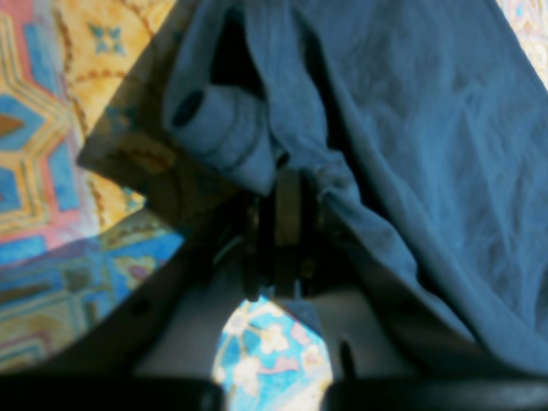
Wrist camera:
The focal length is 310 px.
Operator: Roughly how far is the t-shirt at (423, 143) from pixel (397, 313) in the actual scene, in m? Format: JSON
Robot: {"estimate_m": 0.153}
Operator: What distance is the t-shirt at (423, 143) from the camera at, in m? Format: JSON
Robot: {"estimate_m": 0.186}
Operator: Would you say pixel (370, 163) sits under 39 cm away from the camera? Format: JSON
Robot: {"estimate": true}
